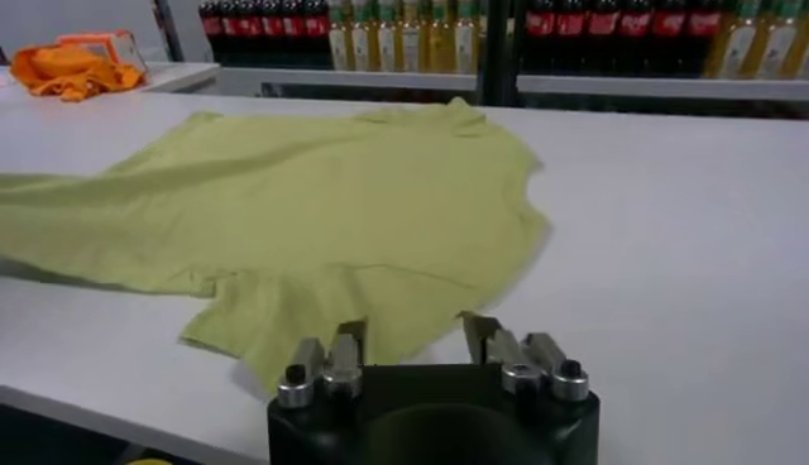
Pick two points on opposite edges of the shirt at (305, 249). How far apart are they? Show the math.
Real span: about 45.0 cm
Edges: (24, 262), (545, 239)
Apparent span = sqrt((545 - 24)^2 + (262 - 239)^2) = 522 px
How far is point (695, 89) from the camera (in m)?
0.99
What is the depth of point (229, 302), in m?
0.30
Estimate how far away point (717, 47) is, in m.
0.97
